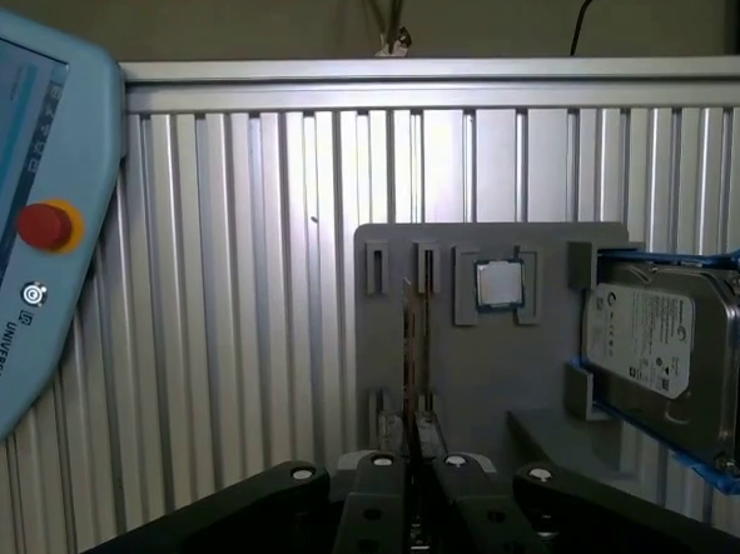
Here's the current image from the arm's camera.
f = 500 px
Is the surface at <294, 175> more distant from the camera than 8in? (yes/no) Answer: yes
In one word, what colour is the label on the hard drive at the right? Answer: White
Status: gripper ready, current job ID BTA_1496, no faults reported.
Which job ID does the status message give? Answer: Job ID BTA_1496
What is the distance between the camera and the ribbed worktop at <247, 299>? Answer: roughly 14.7in
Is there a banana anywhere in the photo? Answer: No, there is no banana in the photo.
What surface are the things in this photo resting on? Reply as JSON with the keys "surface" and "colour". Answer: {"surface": "grooved metal worktop", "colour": "silver"}
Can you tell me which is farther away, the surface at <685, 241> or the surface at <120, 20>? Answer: the surface at <120, 20>
